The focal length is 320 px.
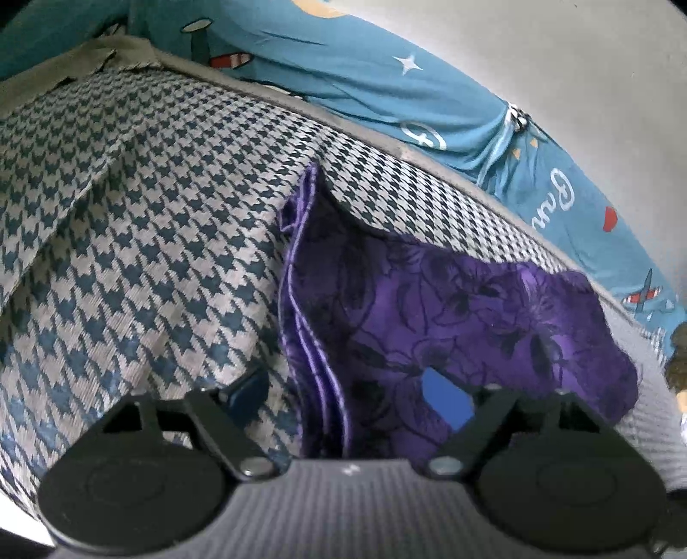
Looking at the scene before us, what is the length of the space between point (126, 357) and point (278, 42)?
47.5 cm

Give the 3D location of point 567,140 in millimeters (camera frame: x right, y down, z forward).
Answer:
(448, -312, 494)

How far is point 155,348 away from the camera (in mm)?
139

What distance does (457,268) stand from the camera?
0.291m

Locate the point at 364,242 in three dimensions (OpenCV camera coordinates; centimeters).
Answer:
(1.0, -4.0, 25.7)

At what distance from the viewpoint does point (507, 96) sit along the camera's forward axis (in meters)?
0.464

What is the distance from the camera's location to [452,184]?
1.525 feet

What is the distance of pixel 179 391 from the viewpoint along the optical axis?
0.440 feet

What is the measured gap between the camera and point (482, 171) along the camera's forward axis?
467 millimetres

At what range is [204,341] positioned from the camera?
157mm

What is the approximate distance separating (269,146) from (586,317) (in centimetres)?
43.6

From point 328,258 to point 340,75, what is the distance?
35.3 centimetres

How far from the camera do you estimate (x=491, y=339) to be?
26.3cm

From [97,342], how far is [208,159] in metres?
0.200

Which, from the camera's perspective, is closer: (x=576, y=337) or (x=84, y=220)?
(x=84, y=220)

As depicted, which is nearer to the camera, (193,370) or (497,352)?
(193,370)

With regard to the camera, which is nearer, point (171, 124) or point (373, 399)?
point (373, 399)

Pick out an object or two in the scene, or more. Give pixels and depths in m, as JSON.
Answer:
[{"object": "purple garment", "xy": [451, 318], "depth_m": 0.255}, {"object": "mattress", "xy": [142, 241], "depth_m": 0.173}, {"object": "teal printed sheet", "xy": [352, 73], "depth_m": 0.396}, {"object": "pale wall", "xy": [580, 65], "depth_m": 0.379}]
